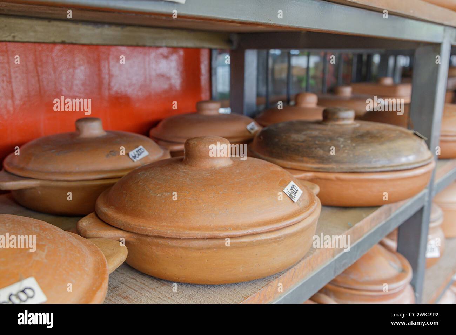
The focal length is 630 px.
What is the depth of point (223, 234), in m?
0.696
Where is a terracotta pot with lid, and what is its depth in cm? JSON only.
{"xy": [206, 216], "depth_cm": 71.0}
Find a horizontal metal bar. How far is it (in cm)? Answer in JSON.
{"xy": [351, 254], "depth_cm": 92.5}
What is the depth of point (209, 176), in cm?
75.9
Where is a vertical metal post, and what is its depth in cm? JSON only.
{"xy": [428, 129], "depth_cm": 121.4}
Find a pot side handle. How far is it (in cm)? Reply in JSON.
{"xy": [100, 229], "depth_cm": 73.6}
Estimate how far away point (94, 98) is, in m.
1.199
